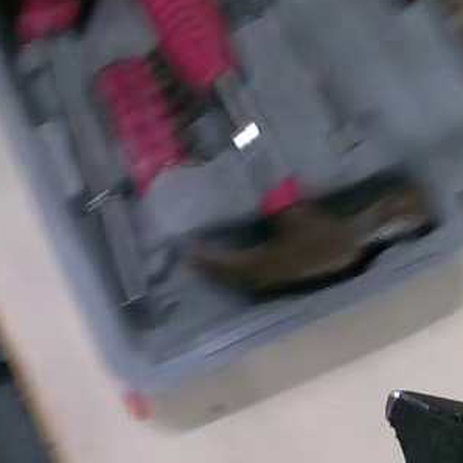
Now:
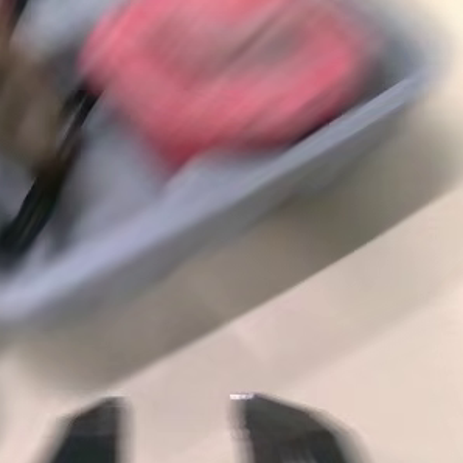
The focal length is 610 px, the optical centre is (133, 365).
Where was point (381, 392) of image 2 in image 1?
out of view
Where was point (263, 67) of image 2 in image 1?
out of view
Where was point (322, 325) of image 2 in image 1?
out of view
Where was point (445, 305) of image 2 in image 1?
out of view
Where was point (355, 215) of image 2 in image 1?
out of view
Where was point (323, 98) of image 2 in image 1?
out of view
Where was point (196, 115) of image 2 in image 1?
out of view
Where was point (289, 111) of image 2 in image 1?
out of view
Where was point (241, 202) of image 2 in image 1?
out of view
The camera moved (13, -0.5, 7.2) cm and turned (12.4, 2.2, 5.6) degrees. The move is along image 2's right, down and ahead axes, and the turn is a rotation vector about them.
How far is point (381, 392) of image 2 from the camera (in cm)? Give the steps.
Match in image 1: out of view, so can't triangulate
Depth by eye ≈ 12.1 cm
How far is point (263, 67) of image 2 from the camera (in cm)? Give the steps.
Match in image 1: out of view, so can't triangulate
Depth by eye ≈ 12.9 cm
